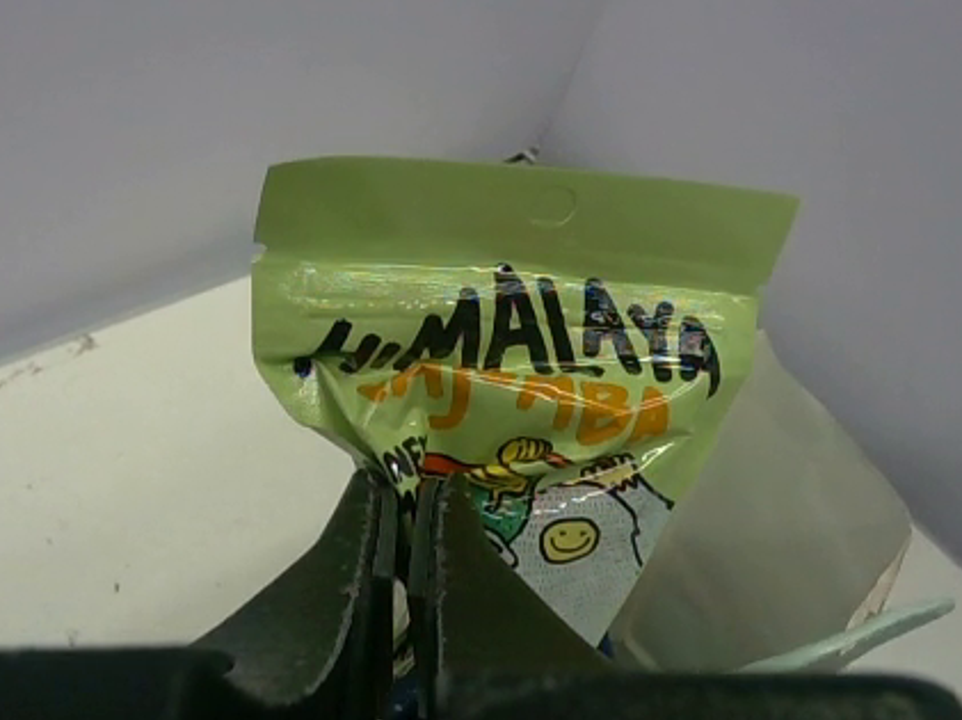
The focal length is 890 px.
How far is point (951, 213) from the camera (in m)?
0.640
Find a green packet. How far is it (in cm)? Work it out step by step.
Location: (531, 334)
Edges: (252, 294), (715, 427)
Size in the image = √((715 − 252)² + (427 − 294)²) = 482 px
Actual size ≈ 8.1 cm
Distance from the camera = focal length × actual size / size in the image = 890 × 8.1 / 482 = 15.0 cm
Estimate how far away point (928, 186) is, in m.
0.644
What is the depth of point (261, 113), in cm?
58.8
